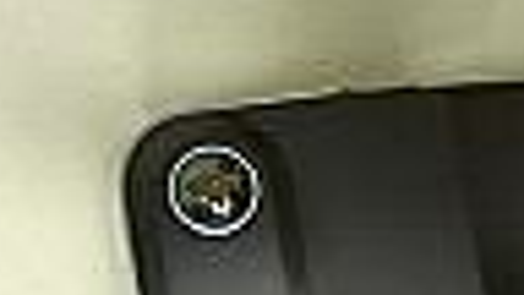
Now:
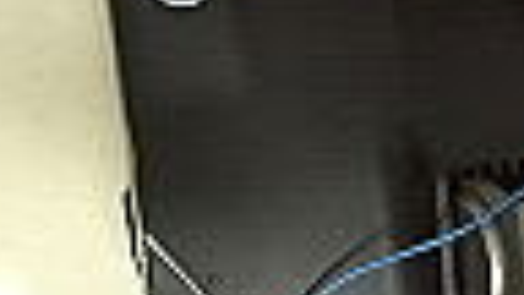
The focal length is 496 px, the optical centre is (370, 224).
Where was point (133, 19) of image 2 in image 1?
[159, 259]
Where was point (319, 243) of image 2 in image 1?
out of view
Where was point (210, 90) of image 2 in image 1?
out of view
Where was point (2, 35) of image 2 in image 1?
out of view
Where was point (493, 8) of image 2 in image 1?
out of view
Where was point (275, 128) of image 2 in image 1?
out of view
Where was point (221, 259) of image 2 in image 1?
out of view
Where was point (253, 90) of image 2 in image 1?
out of view
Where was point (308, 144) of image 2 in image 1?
out of view
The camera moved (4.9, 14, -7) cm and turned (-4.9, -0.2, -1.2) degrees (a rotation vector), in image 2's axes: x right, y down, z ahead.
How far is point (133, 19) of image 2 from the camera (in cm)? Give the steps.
In image 1: (159, 259)
Lens distortion: small
Without the rotation = (159, 259) rotated by (4.9, 0.2, 1.2) degrees = (161, 212)
Parallax in y = 212 - 19 = 193 px
Pixels from centre = 212 - 224 = -12 px
Depth = (focal length * move down - pixels from centre * move ahead) / parallax = (496 * 14 - (-12) * (-7)) / 193 = (6944 - 84) / 193 = 6860 / 193 = 35.5 cm
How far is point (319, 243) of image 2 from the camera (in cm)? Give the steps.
In image 1: out of view, so can't triangulate
Depth by eye ≈ 38.6 cm
